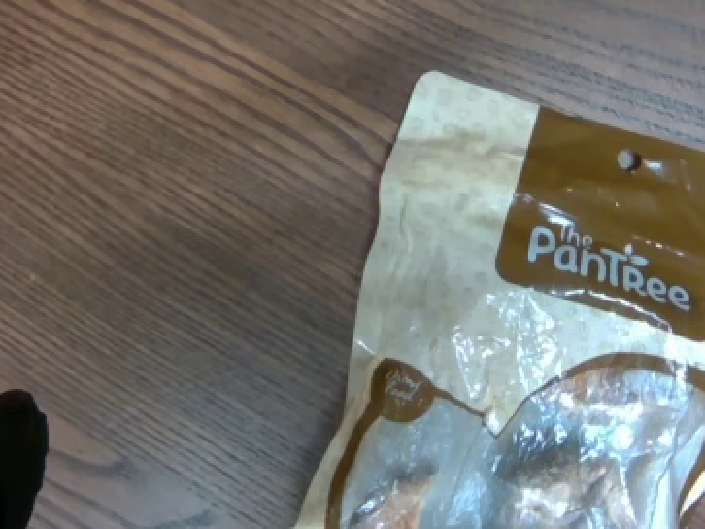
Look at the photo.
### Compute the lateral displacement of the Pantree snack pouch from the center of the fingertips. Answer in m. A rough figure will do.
right by 0.08 m

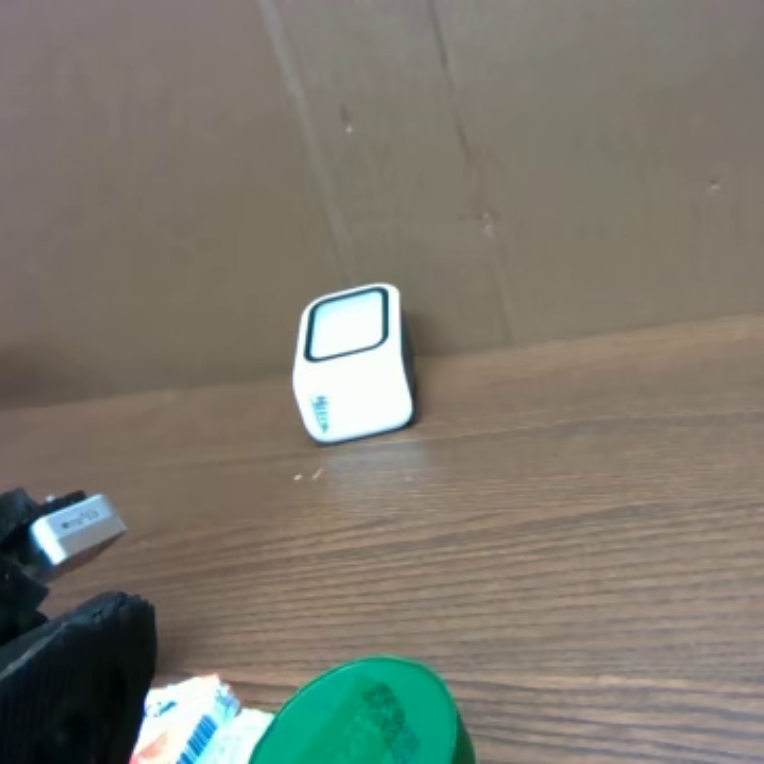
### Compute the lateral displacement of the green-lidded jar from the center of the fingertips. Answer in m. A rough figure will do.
left by 0.03 m

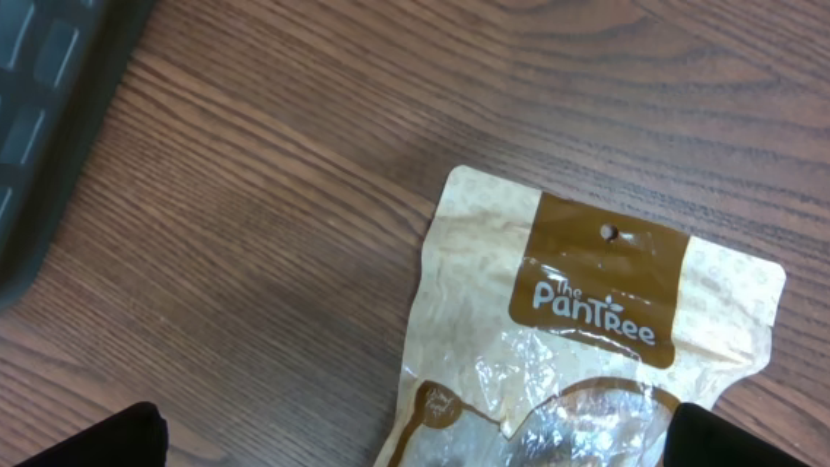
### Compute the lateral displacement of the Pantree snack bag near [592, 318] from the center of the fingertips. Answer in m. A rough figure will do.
right by 0.08 m

